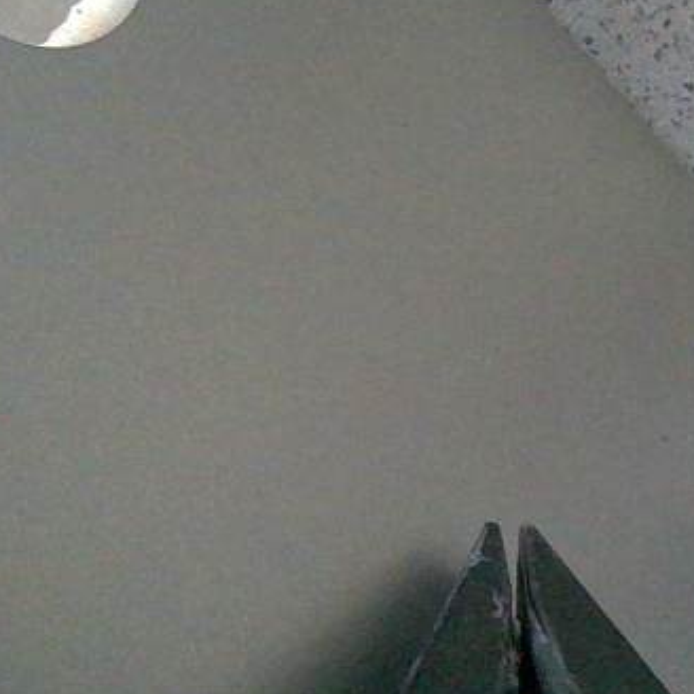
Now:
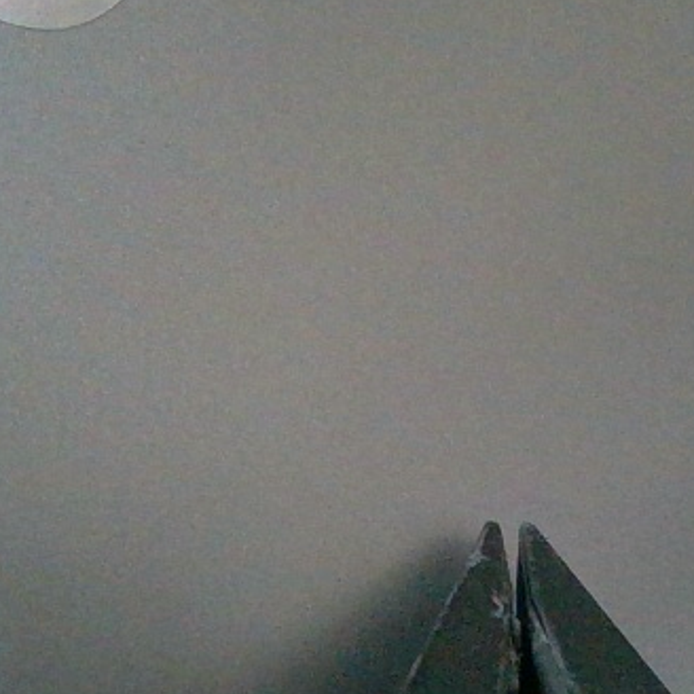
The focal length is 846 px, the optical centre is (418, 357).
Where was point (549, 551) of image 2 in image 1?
on the gripper
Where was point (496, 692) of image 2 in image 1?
on the gripper
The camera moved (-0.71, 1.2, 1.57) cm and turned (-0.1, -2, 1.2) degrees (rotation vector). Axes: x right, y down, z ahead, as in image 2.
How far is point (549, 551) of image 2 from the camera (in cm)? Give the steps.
Same point in image 1: it moves with the camera, so can't triangulate
Depth ≈ 9.1 cm
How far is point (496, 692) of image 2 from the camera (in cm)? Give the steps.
Same point in image 1: it moves with the camera, so can't triangulate
Depth ≈ 7.1 cm
